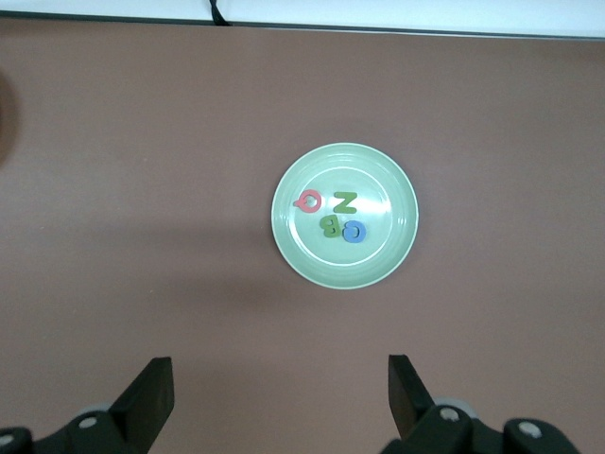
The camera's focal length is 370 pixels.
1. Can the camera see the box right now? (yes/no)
No
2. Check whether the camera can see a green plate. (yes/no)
Yes
